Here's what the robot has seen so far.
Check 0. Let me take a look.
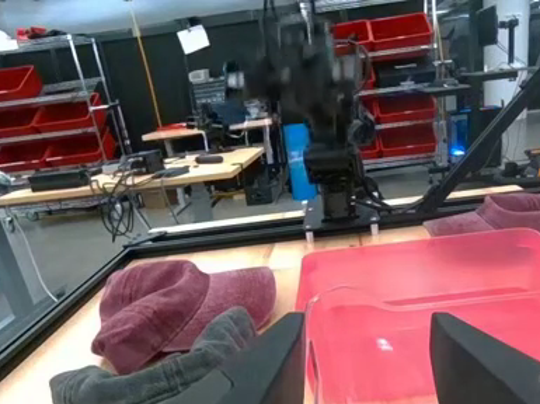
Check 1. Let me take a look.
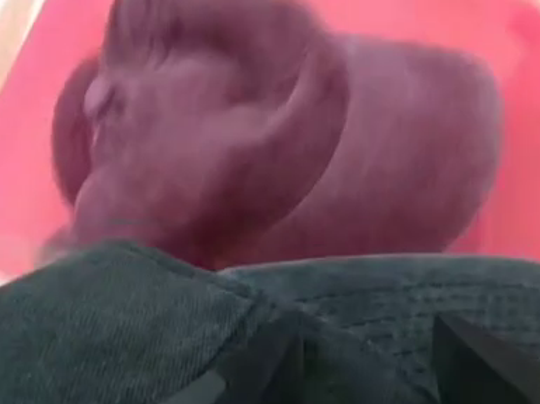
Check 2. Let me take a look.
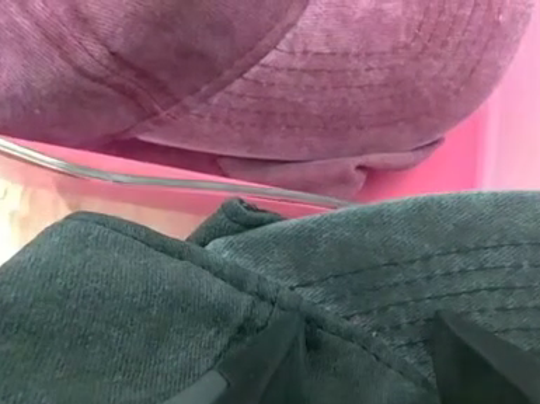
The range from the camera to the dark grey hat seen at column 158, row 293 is 9.6 centimeters.
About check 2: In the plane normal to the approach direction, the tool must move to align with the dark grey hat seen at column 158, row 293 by 4.7 centimeters to the left and 1.5 centimeters up.
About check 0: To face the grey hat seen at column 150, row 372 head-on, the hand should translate 14.9 centimeters to the left and 14.8 centimeters down.
